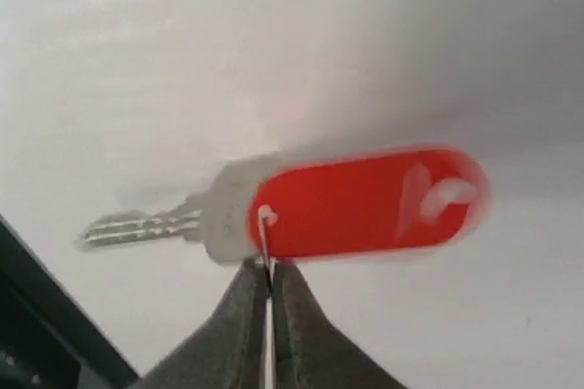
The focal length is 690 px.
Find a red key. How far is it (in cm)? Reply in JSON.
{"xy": [397, 199], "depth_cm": 14.4}
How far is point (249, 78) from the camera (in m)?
0.136
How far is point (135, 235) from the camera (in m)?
0.184
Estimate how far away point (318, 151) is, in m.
0.152
